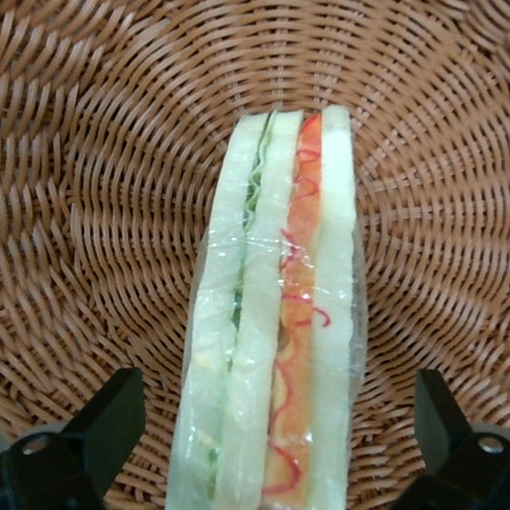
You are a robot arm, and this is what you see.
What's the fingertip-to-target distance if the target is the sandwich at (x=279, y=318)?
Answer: 1.4 in.
